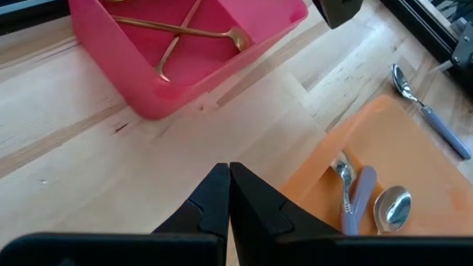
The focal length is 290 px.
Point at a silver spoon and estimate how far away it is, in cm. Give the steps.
Position in the image: (400, 79)
Edge pixels: (391, 70), (467, 159)
Apparent size = √((467 - 391)² + (159 - 70)²) = 117 px
Real size ≈ 15.9 cm
Depth = focal length × real size / apparent size = 290 × 15.9 / 117 = 39.4 cm
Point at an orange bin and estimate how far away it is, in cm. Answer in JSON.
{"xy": [384, 142], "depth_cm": 28.4}
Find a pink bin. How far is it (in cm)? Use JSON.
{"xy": [126, 47], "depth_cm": 17.6}
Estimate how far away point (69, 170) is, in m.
0.19
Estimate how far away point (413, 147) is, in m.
0.27
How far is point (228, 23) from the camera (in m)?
0.32
